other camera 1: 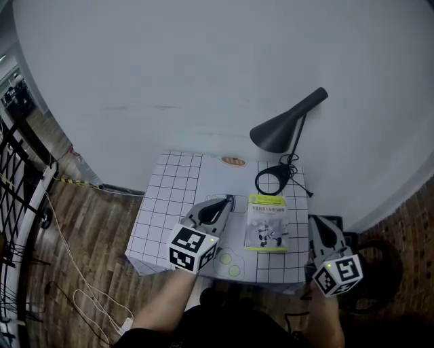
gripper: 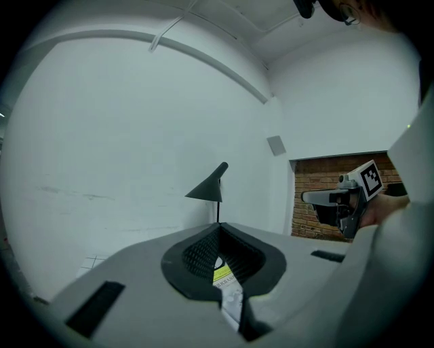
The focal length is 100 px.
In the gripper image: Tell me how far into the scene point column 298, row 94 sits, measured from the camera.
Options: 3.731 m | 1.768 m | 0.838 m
0.838 m
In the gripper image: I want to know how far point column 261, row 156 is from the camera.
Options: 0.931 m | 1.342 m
0.931 m
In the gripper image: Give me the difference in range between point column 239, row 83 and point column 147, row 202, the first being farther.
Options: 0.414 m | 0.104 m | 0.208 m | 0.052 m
0.414 m
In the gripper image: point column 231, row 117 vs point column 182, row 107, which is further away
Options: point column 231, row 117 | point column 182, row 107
point column 231, row 117
